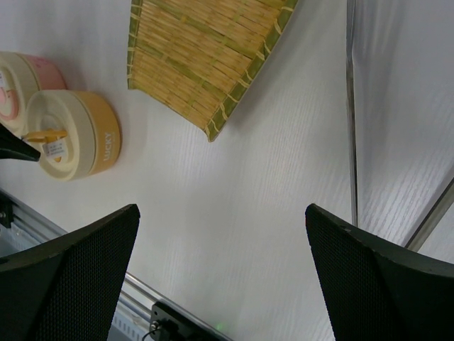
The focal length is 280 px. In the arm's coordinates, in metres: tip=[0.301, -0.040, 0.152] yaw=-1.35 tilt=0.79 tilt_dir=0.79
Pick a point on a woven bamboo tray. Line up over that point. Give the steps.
Woven bamboo tray: at (197, 52)
Spot straight below the gripper: (290, 164)
Gap right in the image ~ -0.095 m
Gap up in the image ~ 0.106 m
Image right, in the arm's axes = (cos(yaw), sin(yaw)) = (cos(-1.35), sin(-1.35)) = (0.219, -0.976)
Image up, in the arm's axes = (-sin(yaw), cos(yaw)) = (0.976, 0.219)
Move = gap right * image right + gap up * image up = -0.095 * (0.219, -0.976) + 0.106 * (0.976, 0.219) = (0.083, 0.116) m
Target = tip + move = (0.301, -0.040) + (0.083, 0.116) = (0.384, 0.076) m
Distance to move = sqrt(0.083**2 + 0.116**2) = 0.143 m
Lined up already (within 0.02 m)? 0.143 >= 0.02, so no
